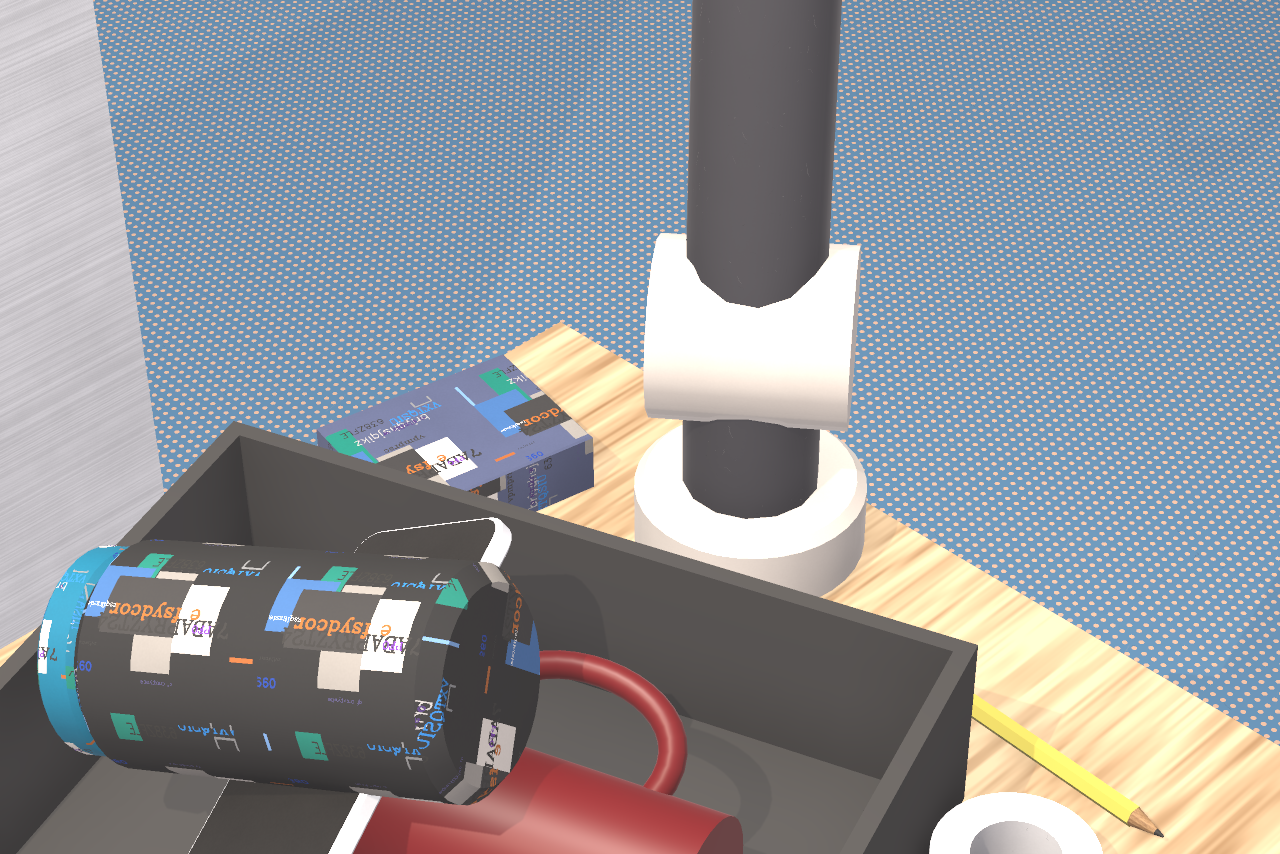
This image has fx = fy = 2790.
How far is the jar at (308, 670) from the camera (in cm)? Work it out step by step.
Actual span ≈ 16.5 cm
Opposite edges: (37, 652), (538, 687)
Apparent span = √((538 − 37)² + (687 − 652)²) = 502 px
Distance = focal length × actual span / apparent span = 2790 × 16.5 / 502 = 91.7 cm
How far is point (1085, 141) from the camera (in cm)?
254.7
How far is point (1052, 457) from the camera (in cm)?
218.6
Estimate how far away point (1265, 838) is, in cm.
99.3
